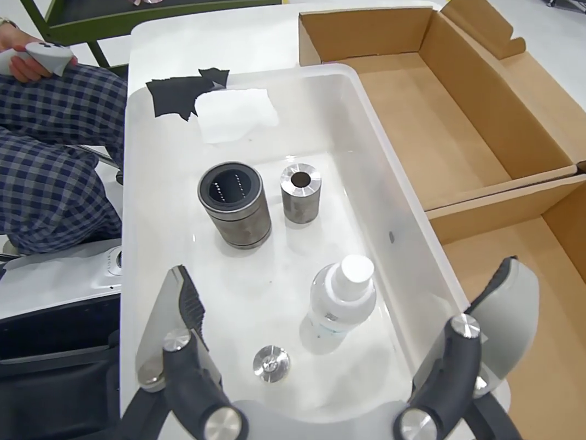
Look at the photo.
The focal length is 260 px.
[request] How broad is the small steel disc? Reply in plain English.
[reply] The true width of the small steel disc is 0.032 m.
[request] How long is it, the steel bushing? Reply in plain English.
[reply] The maximum extent of the steel bushing is roughly 0.061 m.
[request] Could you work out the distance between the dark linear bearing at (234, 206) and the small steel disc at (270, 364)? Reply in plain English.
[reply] The dark linear bearing and the small steel disc are 0.137 m apart.
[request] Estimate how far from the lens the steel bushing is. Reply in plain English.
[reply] The depth of the steel bushing is 0.236 m.
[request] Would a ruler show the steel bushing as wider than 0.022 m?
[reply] yep
